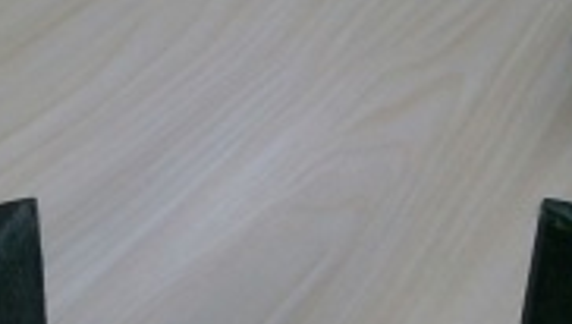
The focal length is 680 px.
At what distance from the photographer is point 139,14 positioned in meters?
0.34

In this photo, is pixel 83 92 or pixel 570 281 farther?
pixel 83 92

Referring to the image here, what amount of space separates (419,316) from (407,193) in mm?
58

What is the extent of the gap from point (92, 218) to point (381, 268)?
0.12 metres

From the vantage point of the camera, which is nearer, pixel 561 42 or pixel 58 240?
pixel 58 240

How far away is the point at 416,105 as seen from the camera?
13.39 inches

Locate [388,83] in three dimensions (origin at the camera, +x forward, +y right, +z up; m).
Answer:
(0.345, 0.049, 0.038)

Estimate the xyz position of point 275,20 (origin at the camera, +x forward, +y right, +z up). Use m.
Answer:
(0.356, -0.007, 0.072)

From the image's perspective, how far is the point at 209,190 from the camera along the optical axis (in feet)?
0.96

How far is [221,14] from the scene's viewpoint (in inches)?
13.89

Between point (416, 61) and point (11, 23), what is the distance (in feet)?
0.67

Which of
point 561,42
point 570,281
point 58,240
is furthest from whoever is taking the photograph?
point 561,42

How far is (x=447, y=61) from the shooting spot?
0.36 metres

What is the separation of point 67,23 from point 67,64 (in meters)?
0.03

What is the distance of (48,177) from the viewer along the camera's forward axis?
282 mm

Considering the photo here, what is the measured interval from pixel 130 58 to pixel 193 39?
0.03 m

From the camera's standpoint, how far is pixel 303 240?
0.29 meters

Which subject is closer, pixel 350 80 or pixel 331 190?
pixel 331 190

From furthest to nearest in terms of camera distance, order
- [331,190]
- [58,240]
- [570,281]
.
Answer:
1. [331,190]
2. [58,240]
3. [570,281]

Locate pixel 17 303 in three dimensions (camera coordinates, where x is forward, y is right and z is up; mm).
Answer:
(84, -35, -18)

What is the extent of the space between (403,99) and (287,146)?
0.221ft

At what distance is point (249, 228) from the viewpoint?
0.936ft

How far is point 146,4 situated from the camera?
34.9cm
